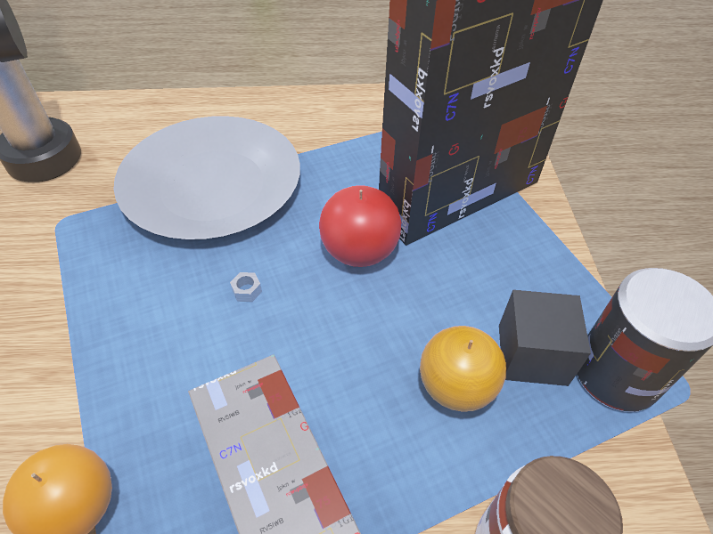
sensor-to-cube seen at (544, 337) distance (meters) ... 0.44
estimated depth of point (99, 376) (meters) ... 0.48
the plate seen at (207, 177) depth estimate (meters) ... 0.64
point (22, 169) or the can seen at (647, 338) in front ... can seen at (647, 338)
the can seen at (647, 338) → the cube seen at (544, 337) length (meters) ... 0.08
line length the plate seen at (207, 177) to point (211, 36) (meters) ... 1.76
